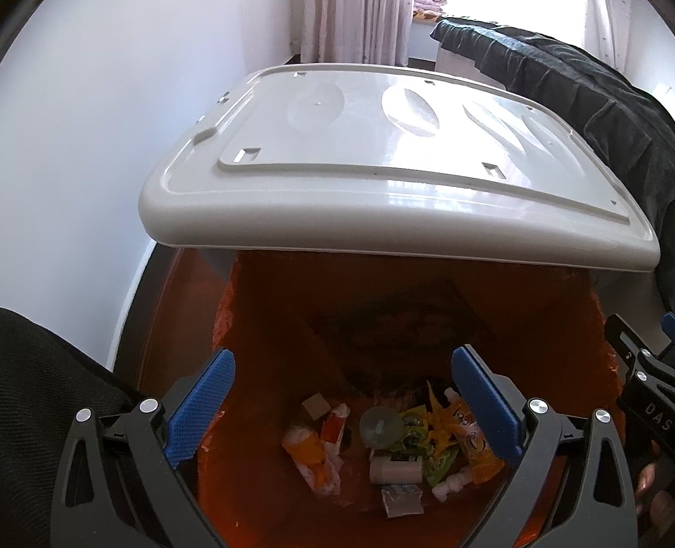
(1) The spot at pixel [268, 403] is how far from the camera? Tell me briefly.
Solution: The spot at pixel [268, 403] is at a depth of 246 millimeters.
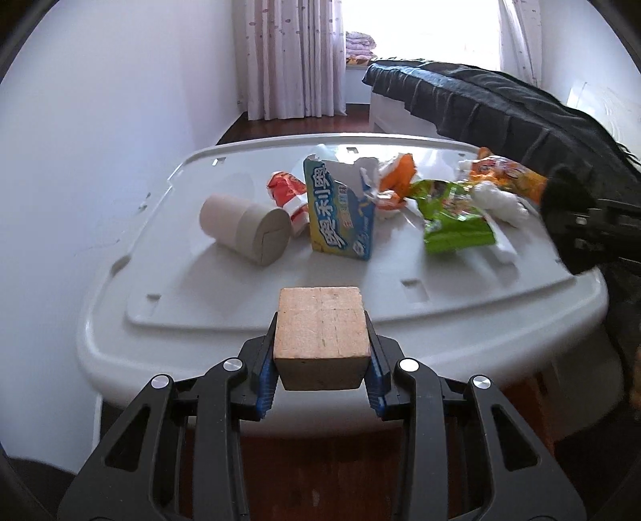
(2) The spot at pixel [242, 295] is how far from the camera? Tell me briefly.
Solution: The spot at pixel [242, 295] is at a depth of 187 millimeters.
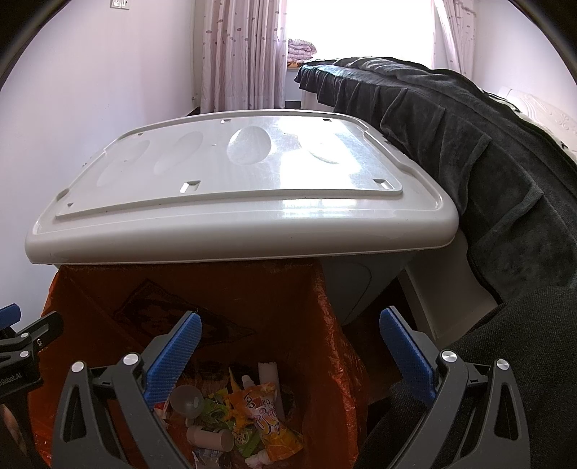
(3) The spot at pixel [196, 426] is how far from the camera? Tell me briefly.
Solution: The spot at pixel [196, 426] is at a depth of 275 millimeters.
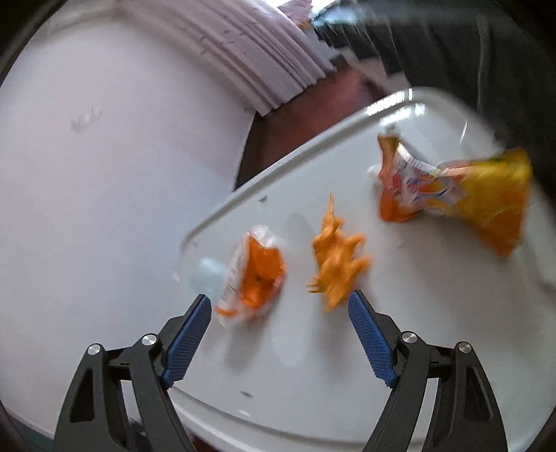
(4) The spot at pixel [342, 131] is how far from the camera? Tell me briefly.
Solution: The spot at pixel [342, 131] is at a depth of 275 millimeters.
